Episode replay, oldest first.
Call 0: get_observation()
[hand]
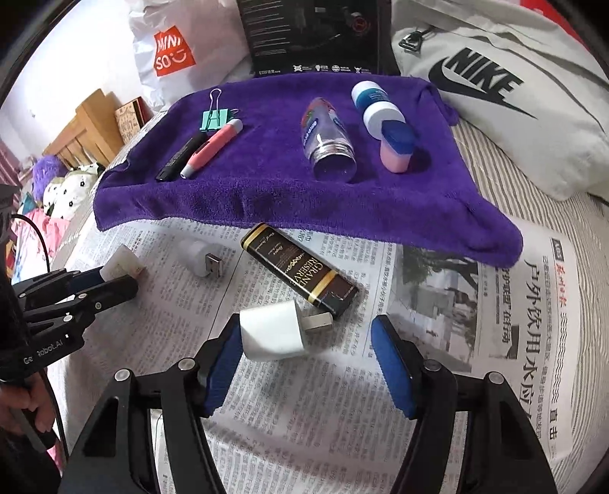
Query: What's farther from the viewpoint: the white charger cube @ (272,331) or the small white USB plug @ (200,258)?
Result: The small white USB plug
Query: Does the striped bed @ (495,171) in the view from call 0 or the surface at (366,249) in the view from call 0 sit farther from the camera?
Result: The striped bed @ (495,171) in the view from call 0
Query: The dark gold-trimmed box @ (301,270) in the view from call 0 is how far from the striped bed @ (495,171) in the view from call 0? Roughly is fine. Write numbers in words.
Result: Twenty-two centimetres
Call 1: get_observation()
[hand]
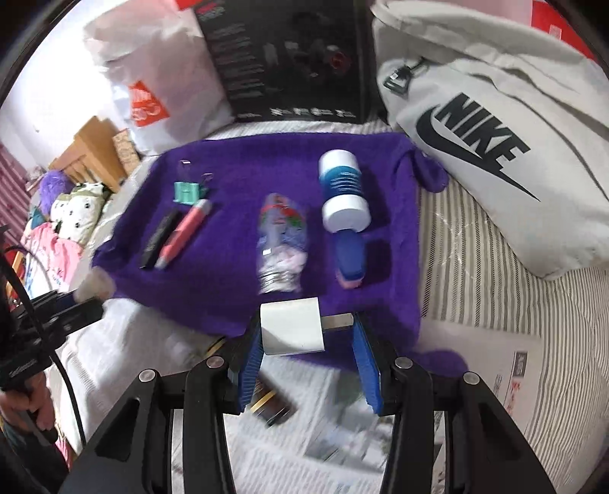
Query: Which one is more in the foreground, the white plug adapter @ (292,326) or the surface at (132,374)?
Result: The white plug adapter @ (292,326)
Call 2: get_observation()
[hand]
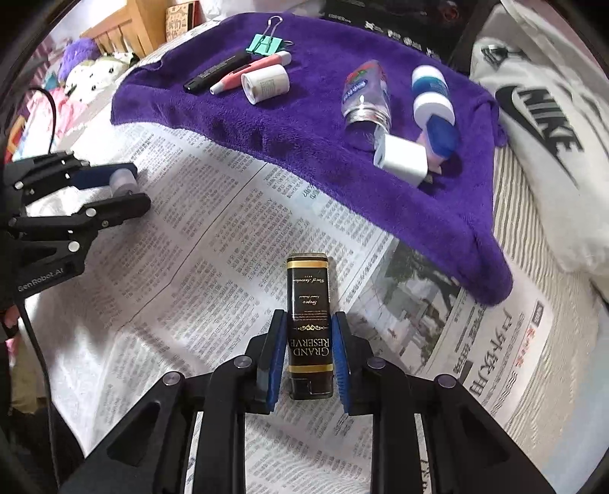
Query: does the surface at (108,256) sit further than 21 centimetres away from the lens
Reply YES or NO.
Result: NO
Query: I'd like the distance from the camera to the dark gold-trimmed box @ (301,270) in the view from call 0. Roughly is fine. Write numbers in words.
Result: Thirteen centimetres
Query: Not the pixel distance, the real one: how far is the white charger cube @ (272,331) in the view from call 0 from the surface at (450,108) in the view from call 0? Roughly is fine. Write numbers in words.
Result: Thirty-one centimetres
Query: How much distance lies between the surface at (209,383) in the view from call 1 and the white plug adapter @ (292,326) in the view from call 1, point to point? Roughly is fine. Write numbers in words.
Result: Five centimetres
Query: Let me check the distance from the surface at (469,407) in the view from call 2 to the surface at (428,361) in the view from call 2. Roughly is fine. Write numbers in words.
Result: Eight centimetres
